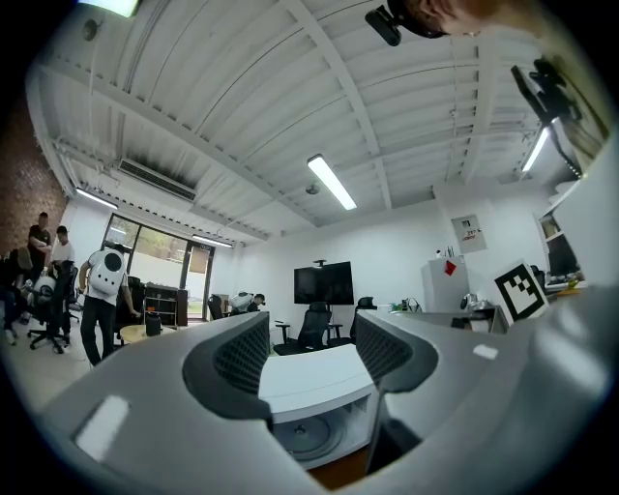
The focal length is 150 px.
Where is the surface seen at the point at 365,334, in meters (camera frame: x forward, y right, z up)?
(0.078, 0.033, -0.059)

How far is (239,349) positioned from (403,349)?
7.6 centimetres

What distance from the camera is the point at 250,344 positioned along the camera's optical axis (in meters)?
0.065

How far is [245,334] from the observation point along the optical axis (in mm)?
62

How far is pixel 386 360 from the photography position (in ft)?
0.185

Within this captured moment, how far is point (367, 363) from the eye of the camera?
71 millimetres

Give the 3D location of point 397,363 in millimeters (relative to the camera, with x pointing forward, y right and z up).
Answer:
(49, 39, -57)

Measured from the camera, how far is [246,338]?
6.2 centimetres

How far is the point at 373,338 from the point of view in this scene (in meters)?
0.069

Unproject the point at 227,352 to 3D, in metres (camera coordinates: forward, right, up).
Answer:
(0.050, -0.037, -0.050)

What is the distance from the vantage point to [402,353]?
48 millimetres

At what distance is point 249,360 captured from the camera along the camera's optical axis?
0.062m

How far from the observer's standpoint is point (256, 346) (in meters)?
0.069
